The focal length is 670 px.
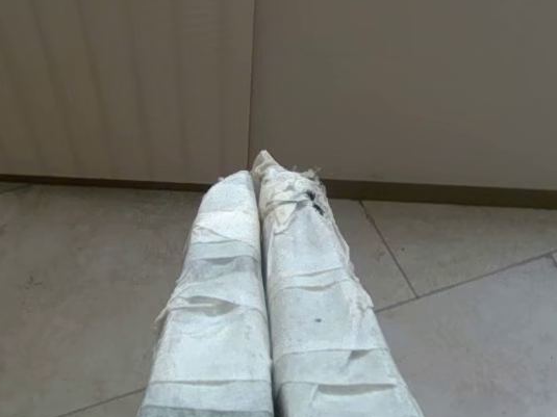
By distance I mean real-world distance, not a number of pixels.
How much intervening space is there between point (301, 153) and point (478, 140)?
0.208 meters

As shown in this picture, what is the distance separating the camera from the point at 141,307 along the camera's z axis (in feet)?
2.637

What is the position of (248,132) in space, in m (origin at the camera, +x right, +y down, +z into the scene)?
(-0.038, -0.089, 0.795)

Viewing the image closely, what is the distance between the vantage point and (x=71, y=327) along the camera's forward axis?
2.553 ft

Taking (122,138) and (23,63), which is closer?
(23,63)

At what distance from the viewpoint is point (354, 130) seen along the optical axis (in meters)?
0.806

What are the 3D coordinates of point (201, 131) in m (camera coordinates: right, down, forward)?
(-0.093, -0.089, 0.782)

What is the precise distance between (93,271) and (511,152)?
21.05 inches

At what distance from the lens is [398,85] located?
0.746m

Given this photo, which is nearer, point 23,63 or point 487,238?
point 23,63

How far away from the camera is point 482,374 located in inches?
30.96

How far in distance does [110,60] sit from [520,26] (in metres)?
0.412

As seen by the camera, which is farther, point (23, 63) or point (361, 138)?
point (361, 138)

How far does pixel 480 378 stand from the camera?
78.4 cm

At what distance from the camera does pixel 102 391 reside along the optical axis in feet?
2.408

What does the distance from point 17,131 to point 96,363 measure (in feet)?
0.972

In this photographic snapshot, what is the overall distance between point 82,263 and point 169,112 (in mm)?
233

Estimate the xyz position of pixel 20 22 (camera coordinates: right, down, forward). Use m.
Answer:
(-0.260, -0.187, 0.649)

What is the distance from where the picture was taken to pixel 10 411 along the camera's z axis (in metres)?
0.710

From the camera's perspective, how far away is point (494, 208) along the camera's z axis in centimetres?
93.1

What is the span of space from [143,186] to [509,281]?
0.493m
